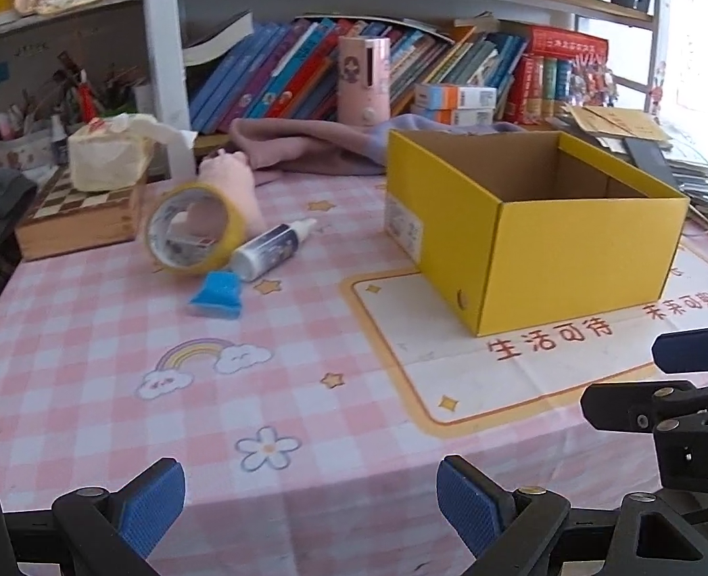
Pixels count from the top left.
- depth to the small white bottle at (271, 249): 46.9 centimeters.
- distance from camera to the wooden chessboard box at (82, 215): 51.0 centimeters.
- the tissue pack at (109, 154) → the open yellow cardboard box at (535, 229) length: 46.6 centimeters.
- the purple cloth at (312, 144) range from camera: 69.6 centimeters.
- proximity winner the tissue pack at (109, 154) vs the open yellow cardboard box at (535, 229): The open yellow cardboard box.
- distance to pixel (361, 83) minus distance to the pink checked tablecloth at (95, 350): 36.6 centimeters.
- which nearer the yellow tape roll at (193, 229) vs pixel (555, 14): The yellow tape roll at (193, 229).
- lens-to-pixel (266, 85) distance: 78.2 centimeters.
